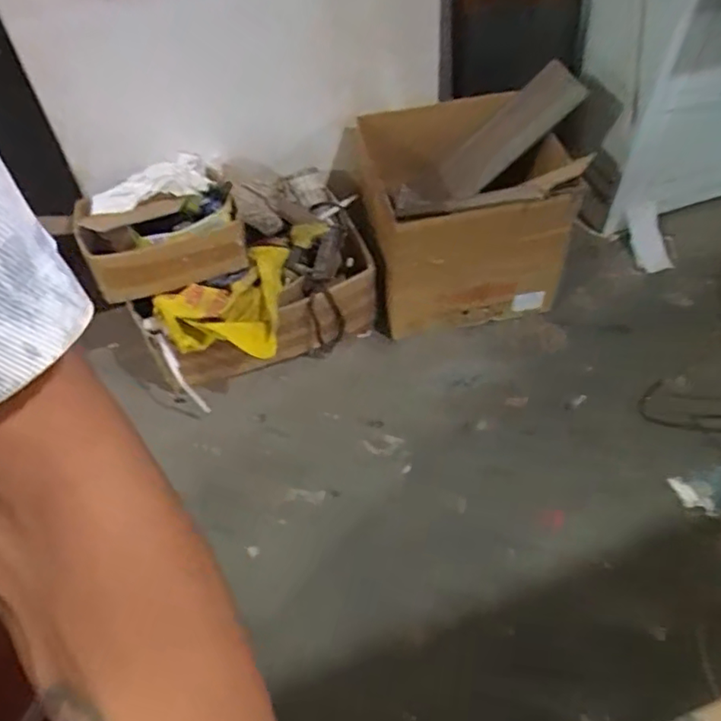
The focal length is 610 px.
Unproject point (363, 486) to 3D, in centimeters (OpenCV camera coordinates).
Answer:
(0.7, 26.9, 129.9)

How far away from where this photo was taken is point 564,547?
3.977 feet

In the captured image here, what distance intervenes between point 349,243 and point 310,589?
2.494 ft

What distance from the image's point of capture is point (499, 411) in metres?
1.41

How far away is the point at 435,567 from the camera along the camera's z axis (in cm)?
119.7

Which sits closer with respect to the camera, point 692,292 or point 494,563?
point 494,563

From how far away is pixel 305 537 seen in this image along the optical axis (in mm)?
1259

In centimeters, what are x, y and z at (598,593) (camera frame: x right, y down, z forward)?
(44.9, 43.9, 114.3)

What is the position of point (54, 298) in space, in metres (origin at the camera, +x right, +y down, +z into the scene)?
(-0.084, -0.017, 0.166)

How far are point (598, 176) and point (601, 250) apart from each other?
30.0 cm

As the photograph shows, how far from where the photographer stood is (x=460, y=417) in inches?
55.58

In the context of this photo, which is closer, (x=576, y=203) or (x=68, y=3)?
(x=576, y=203)

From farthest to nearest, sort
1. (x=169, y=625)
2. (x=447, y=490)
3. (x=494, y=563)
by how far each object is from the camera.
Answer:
1. (x=447, y=490)
2. (x=494, y=563)
3. (x=169, y=625)

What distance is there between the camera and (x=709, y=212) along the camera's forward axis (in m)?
1.67

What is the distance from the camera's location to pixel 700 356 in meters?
1.49

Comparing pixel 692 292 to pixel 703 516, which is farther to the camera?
pixel 692 292

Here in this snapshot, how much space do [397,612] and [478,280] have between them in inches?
29.18

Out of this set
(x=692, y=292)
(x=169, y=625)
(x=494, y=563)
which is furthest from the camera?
(x=692, y=292)

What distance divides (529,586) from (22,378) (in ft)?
3.77

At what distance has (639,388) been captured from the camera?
4.459 ft

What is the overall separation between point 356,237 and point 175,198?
0.41 metres

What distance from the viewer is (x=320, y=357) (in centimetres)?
147.9

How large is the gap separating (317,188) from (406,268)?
304mm
